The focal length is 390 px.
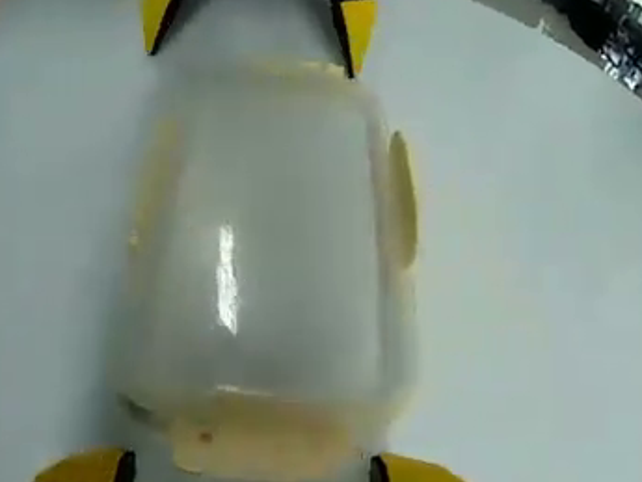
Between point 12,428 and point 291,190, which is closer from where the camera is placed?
point 12,428

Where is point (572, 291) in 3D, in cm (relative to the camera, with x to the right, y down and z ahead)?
(15.4, 2.7, 20.1)

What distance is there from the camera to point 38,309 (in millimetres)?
122

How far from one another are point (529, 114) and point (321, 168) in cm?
21.1

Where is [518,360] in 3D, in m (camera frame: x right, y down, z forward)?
(0.099, 0.055, 0.169)

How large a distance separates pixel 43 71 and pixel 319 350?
0.732 feet

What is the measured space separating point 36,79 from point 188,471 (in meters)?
0.228

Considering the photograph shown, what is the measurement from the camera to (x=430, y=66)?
0.871 ft

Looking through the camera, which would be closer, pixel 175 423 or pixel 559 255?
pixel 175 423

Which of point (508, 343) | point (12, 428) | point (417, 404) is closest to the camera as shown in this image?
point (12, 428)

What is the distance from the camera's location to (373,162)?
0.193 meters

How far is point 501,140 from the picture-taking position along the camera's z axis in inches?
9.64

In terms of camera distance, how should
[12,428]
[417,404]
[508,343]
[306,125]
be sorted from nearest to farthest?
[12,428] → [417,404] → [508,343] → [306,125]

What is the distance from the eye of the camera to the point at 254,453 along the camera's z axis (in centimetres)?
12.1

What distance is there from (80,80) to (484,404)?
268mm

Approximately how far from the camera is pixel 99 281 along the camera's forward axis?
0.135 meters

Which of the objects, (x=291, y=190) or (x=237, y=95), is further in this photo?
(x=237, y=95)

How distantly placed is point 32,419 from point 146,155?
4.97 inches

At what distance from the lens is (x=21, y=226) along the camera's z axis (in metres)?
0.135

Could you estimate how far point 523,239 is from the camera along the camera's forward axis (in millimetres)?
206

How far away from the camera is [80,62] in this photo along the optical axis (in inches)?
7.40

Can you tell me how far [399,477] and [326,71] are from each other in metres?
0.210

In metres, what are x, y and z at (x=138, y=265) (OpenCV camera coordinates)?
(-0.070, 0.009, 0.141)
